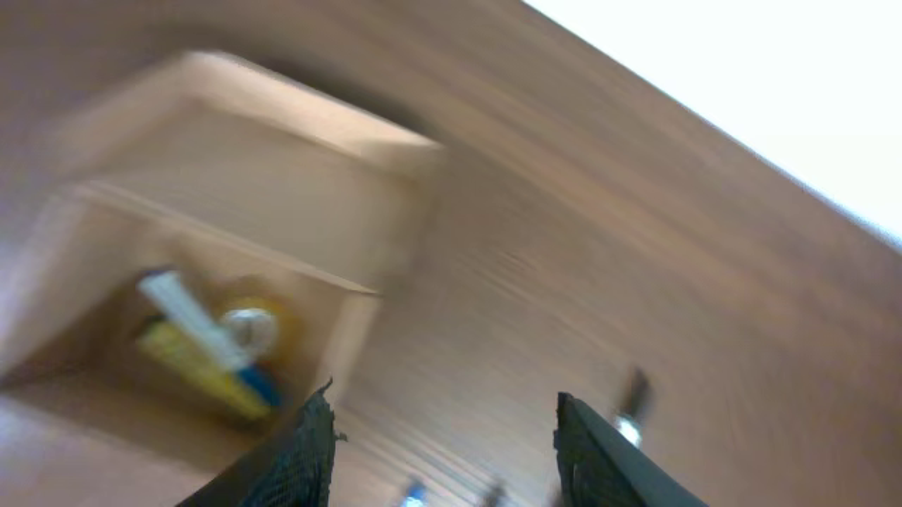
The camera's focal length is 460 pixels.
What is the current distance between the fingertips and the yellow highlighter seen at (164, 342) in centimetres? Round it. Reply in plain English.
Answer:
Approximately 35 centimeters.
